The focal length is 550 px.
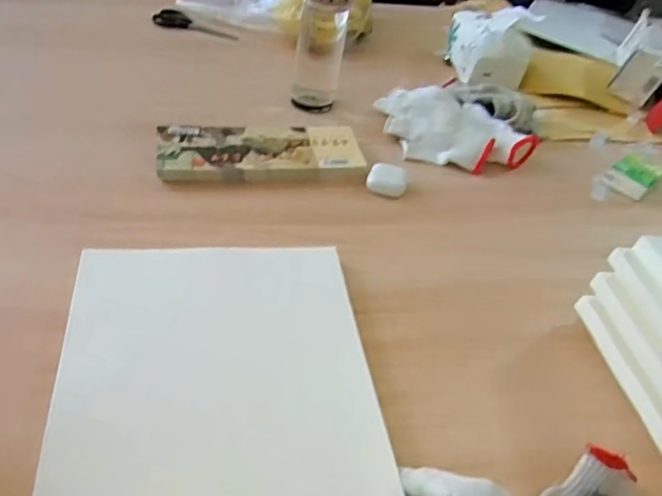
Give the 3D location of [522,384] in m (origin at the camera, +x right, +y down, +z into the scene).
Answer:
(0.172, 0.125, 0.520)

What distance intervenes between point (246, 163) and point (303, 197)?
8.3cm

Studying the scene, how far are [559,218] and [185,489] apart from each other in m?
0.547

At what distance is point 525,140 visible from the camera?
30.82 inches

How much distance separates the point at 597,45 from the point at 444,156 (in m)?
0.571

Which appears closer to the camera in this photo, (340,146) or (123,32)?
(340,146)

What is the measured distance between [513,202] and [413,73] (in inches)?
14.31

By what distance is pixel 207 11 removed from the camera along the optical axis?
1.011m

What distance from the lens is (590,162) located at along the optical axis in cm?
83.0

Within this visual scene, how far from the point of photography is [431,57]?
102.9cm

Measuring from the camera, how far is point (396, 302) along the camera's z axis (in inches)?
22.62

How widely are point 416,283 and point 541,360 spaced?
0.142 meters

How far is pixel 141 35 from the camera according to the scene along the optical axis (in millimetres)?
914

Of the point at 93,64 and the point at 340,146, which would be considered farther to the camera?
the point at 93,64

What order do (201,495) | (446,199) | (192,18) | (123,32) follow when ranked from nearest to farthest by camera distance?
(201,495) < (446,199) < (123,32) < (192,18)

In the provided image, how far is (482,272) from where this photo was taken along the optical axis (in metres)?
0.634

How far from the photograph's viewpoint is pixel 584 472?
0.424 m

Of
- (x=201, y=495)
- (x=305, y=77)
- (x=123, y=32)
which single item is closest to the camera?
(x=201, y=495)

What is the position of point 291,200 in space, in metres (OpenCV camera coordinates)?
(-0.050, -0.058, 0.677)

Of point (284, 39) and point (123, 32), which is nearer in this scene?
point (123, 32)

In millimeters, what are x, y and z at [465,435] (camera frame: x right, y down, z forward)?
(112, 158, 475)

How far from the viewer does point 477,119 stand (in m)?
0.811

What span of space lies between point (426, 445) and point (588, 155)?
56.5 cm
